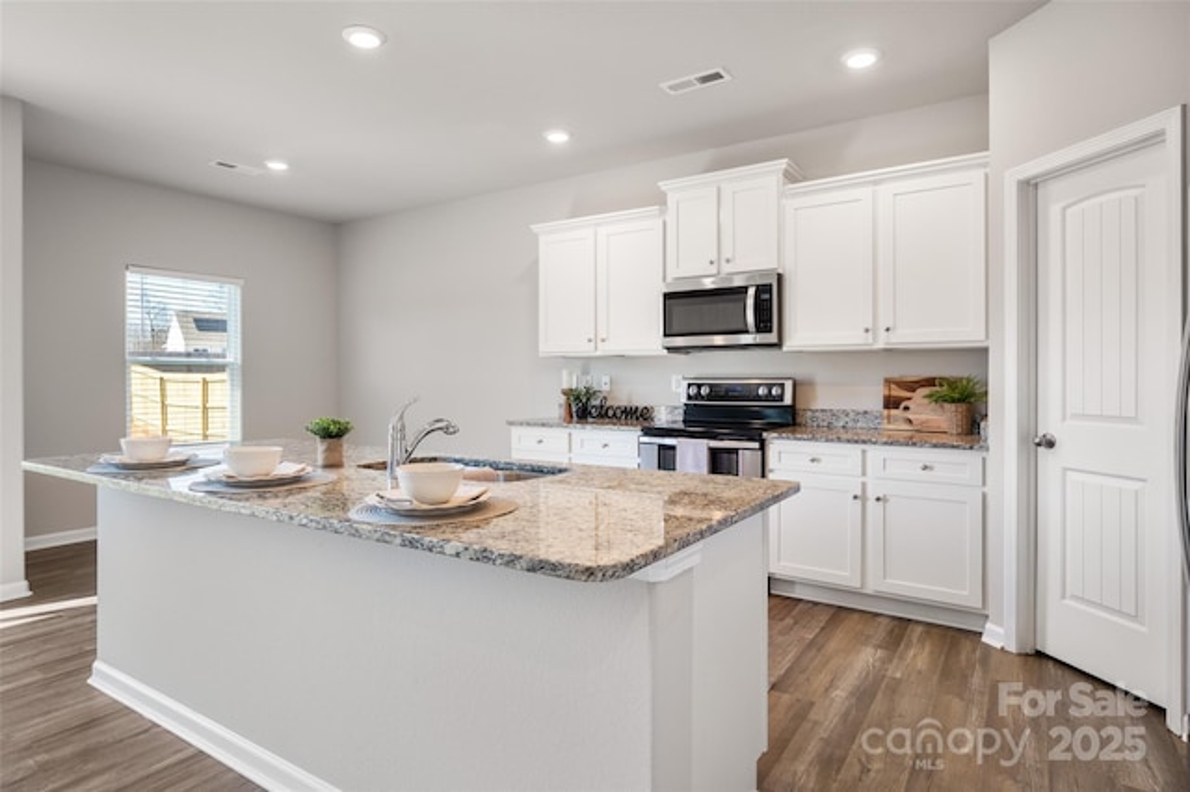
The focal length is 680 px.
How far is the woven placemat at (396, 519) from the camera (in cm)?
145.6
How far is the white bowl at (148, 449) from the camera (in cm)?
227.8
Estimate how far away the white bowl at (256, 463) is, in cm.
192.3
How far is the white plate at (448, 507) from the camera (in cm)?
149.4
